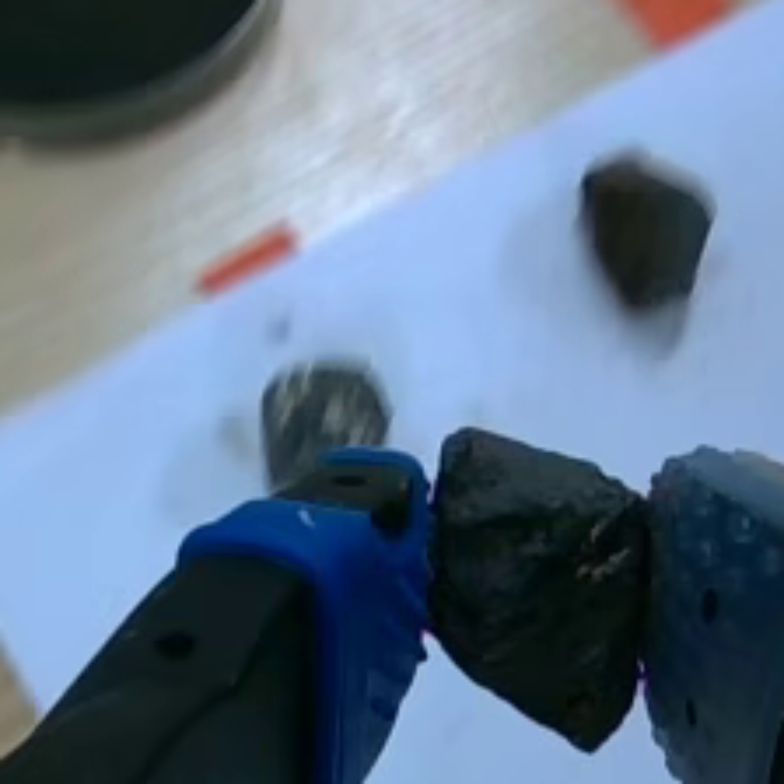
Comparing the small dark mineral at column 537, row 540 and the dark grey mineral at column 327, row 404, the smaller distance from the camera belongs to the small dark mineral.
Edge to edge, the small dark mineral at column 537, row 540 spans 2.2 centimetres.
